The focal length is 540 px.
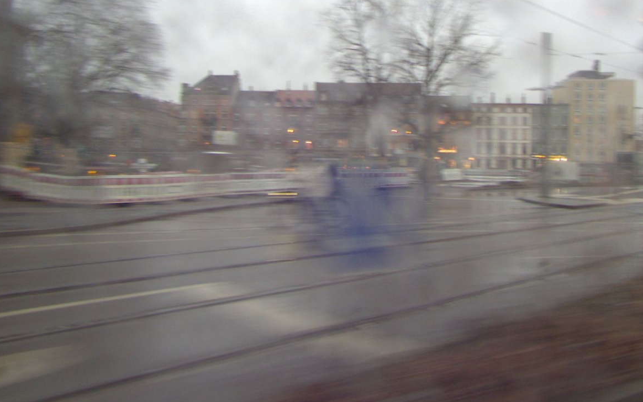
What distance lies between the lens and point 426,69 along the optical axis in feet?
191

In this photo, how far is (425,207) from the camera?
2.81 meters

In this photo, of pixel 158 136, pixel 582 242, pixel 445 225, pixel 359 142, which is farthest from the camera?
pixel 158 136

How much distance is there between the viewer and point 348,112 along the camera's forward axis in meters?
2.96

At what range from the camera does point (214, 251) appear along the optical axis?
25366 mm

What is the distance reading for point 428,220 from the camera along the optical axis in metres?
2.76

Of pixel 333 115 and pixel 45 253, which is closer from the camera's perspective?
pixel 333 115

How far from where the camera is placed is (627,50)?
5.75 metres

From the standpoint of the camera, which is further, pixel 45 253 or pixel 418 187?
pixel 45 253

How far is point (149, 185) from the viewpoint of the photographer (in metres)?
21.0

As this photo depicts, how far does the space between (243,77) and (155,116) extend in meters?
5.54

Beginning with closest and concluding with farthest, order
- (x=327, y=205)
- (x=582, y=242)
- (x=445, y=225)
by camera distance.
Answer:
(x=445, y=225) → (x=327, y=205) → (x=582, y=242)

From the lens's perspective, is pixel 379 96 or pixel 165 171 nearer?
pixel 379 96

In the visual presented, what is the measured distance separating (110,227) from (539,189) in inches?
715

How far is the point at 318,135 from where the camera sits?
10.00 feet

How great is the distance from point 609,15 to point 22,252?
72.3ft

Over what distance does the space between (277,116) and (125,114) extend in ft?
30.7

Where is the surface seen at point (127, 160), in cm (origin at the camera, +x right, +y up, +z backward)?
(-731, 147, -2052)

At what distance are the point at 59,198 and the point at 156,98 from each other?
5.53 m

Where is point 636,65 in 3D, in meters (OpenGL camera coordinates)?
(3.40, 1.40, -5.76)

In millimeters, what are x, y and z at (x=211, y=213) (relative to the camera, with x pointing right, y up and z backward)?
(-4878, -535, -24278)

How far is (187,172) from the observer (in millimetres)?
22936

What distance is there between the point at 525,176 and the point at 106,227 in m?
32.5
